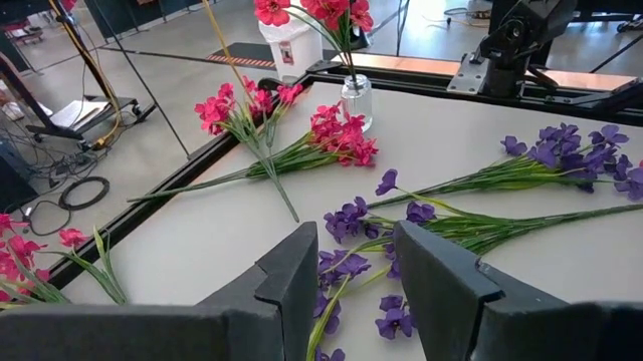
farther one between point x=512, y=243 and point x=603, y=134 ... point x=603, y=134
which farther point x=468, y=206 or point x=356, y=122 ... point x=356, y=122
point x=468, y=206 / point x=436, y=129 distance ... 16.5 centimeters
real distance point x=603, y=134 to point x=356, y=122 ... 30.9 centimeters
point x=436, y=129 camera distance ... 50.6 centimeters
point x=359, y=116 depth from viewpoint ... 47.9 centimeters
